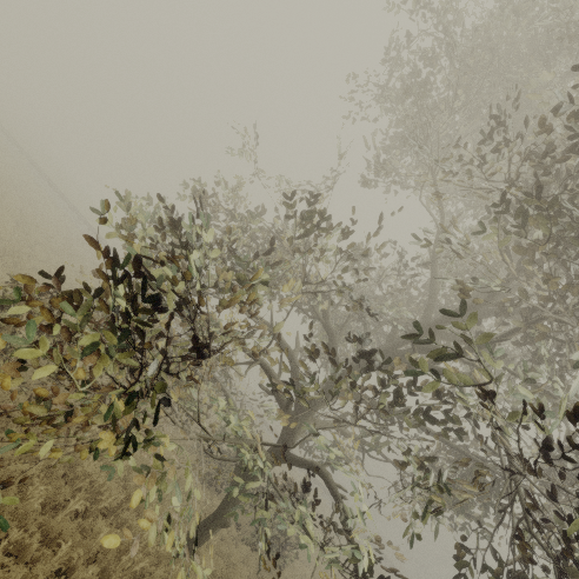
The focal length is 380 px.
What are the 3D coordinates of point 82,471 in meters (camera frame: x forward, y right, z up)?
(7.82, -4.41, -3.93)

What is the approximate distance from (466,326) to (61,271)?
405cm

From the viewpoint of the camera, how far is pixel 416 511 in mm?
4185

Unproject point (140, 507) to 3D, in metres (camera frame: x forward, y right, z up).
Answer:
(8.68, -3.57, -5.28)

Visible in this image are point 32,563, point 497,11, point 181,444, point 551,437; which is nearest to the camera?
point 551,437

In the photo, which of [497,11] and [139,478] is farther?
[497,11]

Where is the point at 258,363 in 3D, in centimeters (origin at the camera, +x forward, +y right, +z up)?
(791, -65, -161)

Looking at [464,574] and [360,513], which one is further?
[464,574]

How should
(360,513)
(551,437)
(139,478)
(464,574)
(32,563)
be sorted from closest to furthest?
1. (551,437)
2. (139,478)
3. (360,513)
4. (464,574)
5. (32,563)

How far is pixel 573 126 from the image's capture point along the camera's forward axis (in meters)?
4.25

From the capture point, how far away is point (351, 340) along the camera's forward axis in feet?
18.3

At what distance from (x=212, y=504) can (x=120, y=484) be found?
4625 mm

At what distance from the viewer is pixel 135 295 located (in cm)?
308

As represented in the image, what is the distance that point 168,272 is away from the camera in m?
4.76

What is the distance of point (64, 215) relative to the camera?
2937 centimetres

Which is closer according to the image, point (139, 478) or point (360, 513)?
point (139, 478)

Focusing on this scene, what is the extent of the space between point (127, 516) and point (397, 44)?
44.6 ft

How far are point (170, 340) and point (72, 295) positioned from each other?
1.37 meters

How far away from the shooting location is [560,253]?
5.63m

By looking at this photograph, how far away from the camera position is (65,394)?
3.77 meters

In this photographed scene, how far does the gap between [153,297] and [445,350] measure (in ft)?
9.09
